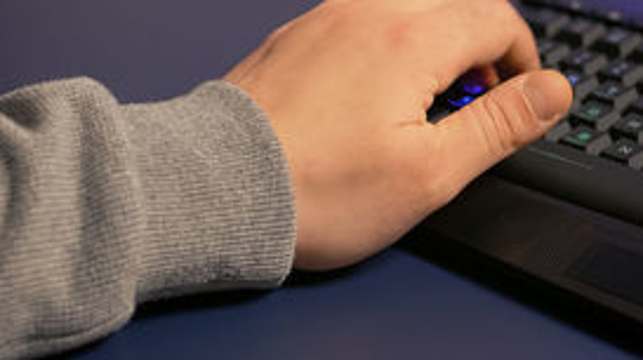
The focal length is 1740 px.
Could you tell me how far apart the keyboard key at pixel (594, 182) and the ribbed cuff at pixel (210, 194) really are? about 5.7 inches
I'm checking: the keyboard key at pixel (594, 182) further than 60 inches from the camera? nope
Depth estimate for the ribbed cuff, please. about 24.7 inches
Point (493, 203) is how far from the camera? about 26.0 inches
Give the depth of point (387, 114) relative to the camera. about 25.9 inches
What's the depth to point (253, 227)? about 24.6 inches
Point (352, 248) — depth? about 25.2 inches
